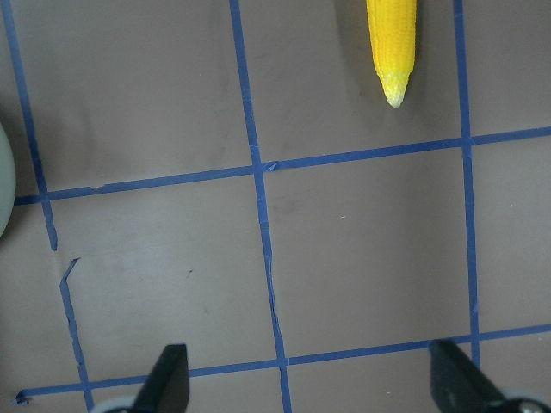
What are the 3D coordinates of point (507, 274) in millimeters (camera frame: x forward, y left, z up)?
(476, -276, -80)

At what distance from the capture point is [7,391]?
494mm

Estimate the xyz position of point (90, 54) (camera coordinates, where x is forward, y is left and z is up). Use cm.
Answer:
(42.6, 19.8, 16.4)

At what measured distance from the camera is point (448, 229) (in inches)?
18.31

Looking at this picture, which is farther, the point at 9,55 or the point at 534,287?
the point at 534,287

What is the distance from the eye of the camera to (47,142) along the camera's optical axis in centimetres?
44.1

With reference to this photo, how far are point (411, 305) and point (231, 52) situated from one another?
0.358 meters

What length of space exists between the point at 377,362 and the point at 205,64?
405 millimetres

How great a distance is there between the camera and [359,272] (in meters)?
0.473

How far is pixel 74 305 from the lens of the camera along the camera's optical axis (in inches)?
18.74

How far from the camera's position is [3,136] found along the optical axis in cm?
40.5

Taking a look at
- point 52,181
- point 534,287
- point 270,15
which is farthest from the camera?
point 534,287

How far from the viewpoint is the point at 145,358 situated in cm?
48.9

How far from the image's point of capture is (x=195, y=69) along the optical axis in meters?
0.429

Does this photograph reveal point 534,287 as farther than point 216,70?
Yes

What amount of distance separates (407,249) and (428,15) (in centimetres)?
25.8

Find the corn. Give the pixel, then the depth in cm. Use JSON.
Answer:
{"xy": [393, 43], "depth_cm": 38.9}

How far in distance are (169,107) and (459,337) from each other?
439 mm
